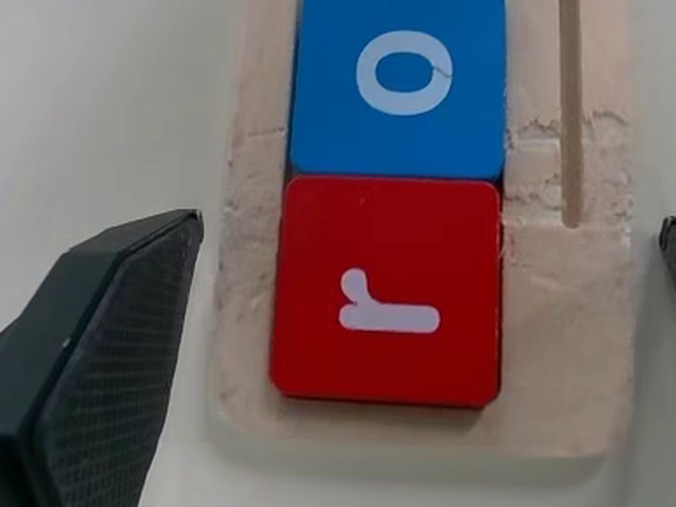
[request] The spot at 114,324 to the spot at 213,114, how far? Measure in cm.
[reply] The spot at 114,324 and the spot at 213,114 are 5.5 centimetres apart.
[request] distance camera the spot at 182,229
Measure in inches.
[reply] The camera is separated from the spot at 182,229 by 3.6 inches.
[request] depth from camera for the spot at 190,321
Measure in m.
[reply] The spot at 190,321 appears at a camera distance of 0.110 metres.
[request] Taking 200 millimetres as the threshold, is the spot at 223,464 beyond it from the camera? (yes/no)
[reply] no
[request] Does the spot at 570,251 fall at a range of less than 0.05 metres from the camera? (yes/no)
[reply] no
